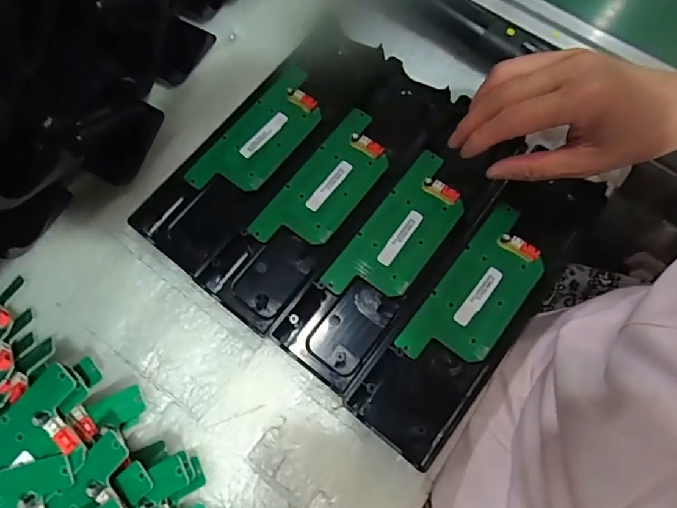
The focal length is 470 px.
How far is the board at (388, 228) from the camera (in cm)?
35.3
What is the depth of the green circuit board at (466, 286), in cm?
33.5
